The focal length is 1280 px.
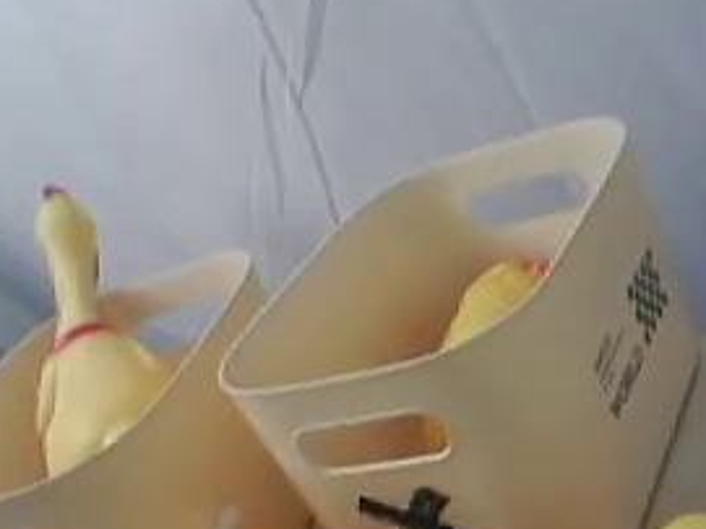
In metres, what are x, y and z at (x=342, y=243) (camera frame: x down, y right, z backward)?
(-0.012, -0.006, -0.739)

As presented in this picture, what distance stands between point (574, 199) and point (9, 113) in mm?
470

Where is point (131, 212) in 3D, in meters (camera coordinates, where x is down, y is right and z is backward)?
(-0.040, -0.171, -1.001)

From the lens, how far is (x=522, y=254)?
75.4 centimetres

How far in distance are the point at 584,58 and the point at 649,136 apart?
0.066 meters

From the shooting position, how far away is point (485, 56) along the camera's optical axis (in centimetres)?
83.8

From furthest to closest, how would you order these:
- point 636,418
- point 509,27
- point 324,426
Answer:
point 509,27 > point 636,418 > point 324,426

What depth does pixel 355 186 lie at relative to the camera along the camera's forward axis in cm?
92.0

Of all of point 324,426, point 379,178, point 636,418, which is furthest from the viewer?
point 379,178

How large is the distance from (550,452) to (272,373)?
163mm

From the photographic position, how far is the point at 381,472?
57.9cm

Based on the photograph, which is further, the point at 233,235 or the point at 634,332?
the point at 233,235

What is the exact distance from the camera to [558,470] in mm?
561

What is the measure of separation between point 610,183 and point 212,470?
0.248 metres

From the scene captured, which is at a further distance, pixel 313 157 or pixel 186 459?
pixel 313 157

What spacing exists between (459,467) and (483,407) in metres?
0.037

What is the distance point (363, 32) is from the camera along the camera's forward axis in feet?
2.820

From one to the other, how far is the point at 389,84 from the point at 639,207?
265 millimetres

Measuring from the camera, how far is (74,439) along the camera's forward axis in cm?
70.7

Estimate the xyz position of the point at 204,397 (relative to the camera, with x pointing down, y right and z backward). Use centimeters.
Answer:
(7.0, -7.8, -67.1)

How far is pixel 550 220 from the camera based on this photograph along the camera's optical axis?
2.356ft

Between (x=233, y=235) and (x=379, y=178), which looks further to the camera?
(x=233, y=235)

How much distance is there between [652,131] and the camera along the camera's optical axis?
2.705 ft
